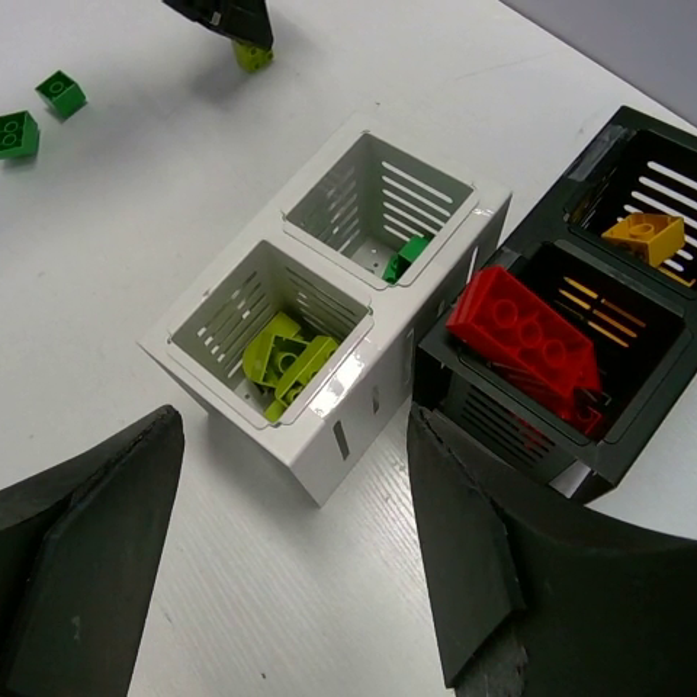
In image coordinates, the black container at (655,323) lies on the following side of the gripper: right.
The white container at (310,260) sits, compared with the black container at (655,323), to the left in the photo.
